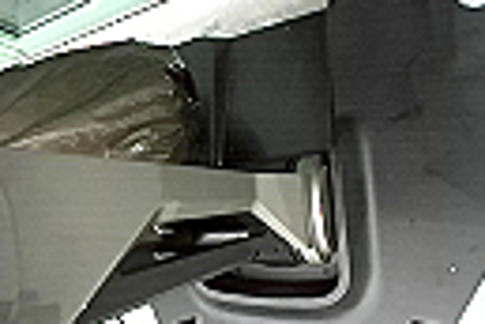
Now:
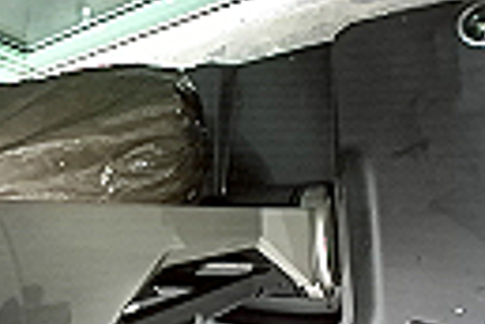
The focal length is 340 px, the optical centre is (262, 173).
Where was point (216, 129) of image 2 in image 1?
[211, 106]
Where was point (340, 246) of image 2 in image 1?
[336, 213]
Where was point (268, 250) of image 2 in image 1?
[263, 213]
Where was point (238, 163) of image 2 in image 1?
[234, 140]
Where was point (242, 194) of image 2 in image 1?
[238, 166]
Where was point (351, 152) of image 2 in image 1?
[347, 119]
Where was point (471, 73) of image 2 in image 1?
[466, 35]
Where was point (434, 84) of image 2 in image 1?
[429, 48]
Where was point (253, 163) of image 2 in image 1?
[250, 136]
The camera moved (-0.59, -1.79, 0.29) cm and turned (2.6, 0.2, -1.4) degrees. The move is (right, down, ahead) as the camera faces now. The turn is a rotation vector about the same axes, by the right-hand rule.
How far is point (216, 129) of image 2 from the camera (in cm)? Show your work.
In image 1: (211, 106)
Lens distortion: small
Corrected for the turn = (211, 106) rotated by (-2.6, -0.2, 1.4) degrees = (212, 121)
Parallax in y = 121 - 129 = -8 px, too small to triangulate
Depth ≈ 51.2 cm
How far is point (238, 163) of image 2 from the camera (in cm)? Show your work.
In image 1: (234, 140)
Lens distortion: small
Corrected for the turn = (234, 140) rotated by (-2.6, -0.2, 1.4) degrees = (234, 155)
Parallax in y = 155 - 163 = -8 px, too small to triangulate
Depth ≈ 48.9 cm
